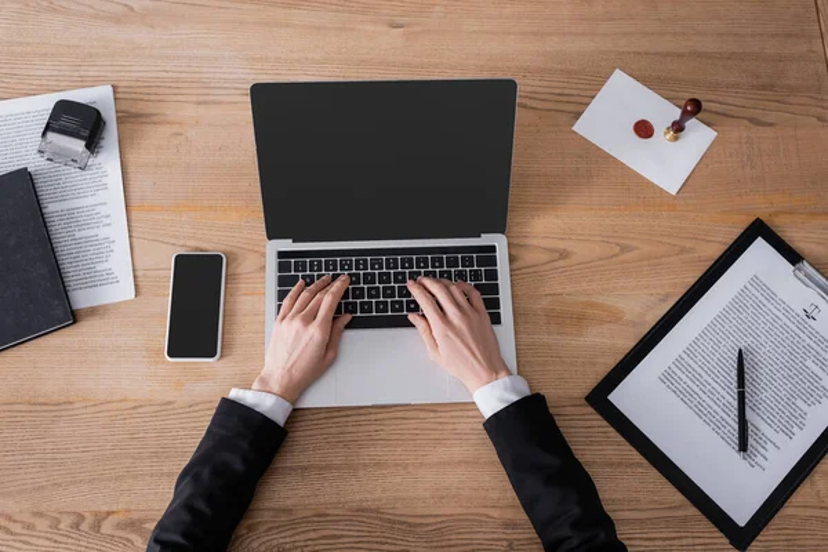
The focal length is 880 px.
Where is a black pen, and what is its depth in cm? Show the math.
Pixel: (741, 405)
Endpoints: (738, 349), (743, 458)
Size in pixels = √((743 − 738)² + (458 − 349)²) = 109 px
Physical size ≈ 13.2 cm
Depth = focal length × physical size / size in pixels = 880 × 13.2 / 109 = 106.6 cm
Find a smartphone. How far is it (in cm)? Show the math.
Pixel: (196, 307)
Endpoints: (191, 360), (200, 253)
Size in pixels = √((200 − 191)² + (360 − 253)²) = 107 px
Physical size ≈ 13.6 cm
Depth = focal length × physical size / size in pixels = 880 × 13.6 / 107 = 111.9 cm
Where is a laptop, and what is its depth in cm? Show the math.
Pixel: (385, 217)
Endpoints: (380, 82), (396, 402)
Size in pixels = √((396 − 380)² + (402 − 82)²) = 320 px
Physical size ≈ 39.3 cm
Depth = focal length × physical size / size in pixels = 880 × 39.3 / 320 = 108.1 cm
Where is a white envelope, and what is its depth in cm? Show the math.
Pixel: (634, 148)
Endpoints: (592, 100), (694, 166)
Size in pixels = √((694 − 592)² + (166 − 100)²) = 121 px
Physical size ≈ 16.2 cm
Depth = focal length × physical size / size in pixels = 880 × 16.2 / 121 = 117.8 cm
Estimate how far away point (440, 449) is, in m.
1.056
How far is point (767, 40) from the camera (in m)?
1.189
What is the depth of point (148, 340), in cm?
108.9
